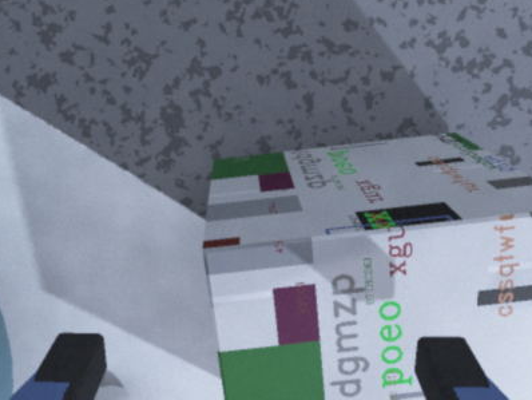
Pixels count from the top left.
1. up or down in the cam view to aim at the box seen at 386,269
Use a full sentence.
Per the wrist feed, pointing the jaws at the box seen at 386,269 needs a move up.
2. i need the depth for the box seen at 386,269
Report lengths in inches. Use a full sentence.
The box seen at 386,269 appears at a camera distance of 4.7 inches.
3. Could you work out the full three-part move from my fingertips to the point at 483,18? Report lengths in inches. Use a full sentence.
To bring the fingertips to the point at 483,18, the gripper must move 3.0 inches to the right, 2.6 inches up and 3.5 inches forward.
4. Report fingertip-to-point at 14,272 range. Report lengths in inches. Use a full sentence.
Measured at the fingertips, my distance to the point at 14,272 is 4.8 inches.
